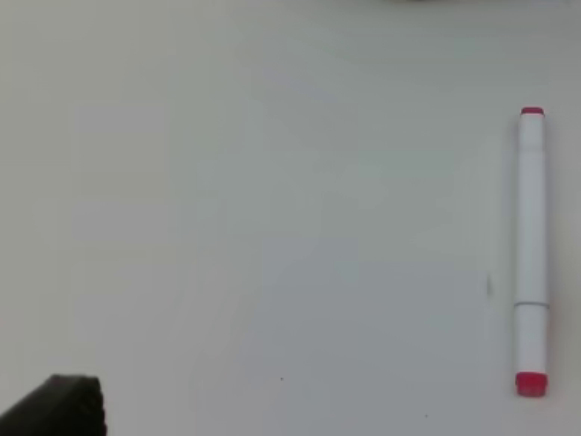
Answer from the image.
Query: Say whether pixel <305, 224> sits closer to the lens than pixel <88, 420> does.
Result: No.
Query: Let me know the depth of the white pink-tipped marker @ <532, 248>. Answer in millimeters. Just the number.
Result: 402
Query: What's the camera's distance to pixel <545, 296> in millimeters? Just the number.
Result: 386
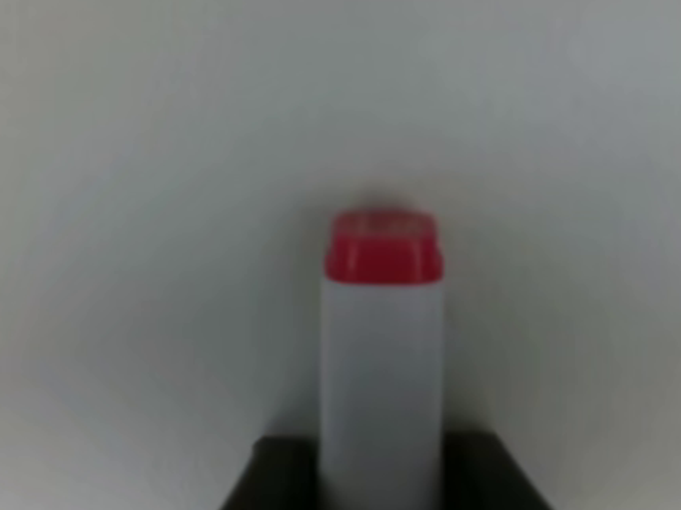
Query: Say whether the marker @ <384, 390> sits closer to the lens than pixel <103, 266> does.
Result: Yes.
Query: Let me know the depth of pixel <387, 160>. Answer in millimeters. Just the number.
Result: 111
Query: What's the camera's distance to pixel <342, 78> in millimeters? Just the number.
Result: 109
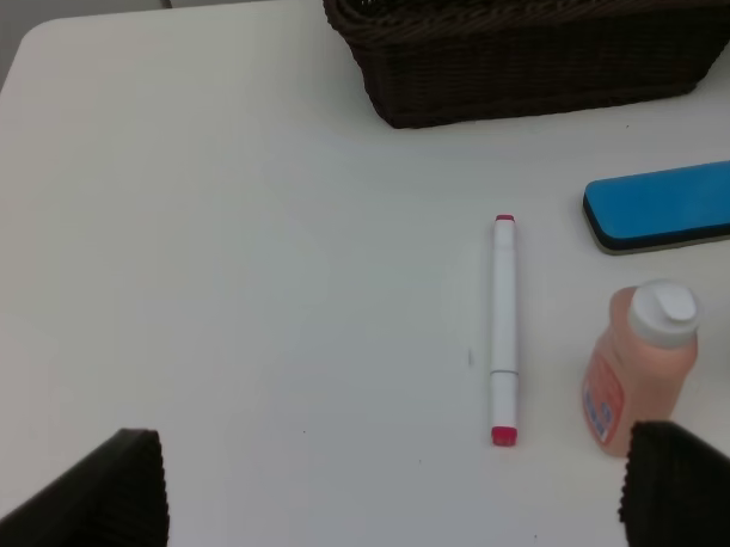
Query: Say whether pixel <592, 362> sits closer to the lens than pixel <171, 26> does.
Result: Yes.
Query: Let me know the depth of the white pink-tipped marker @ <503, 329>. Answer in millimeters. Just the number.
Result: 407
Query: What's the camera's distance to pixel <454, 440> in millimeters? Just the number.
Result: 379
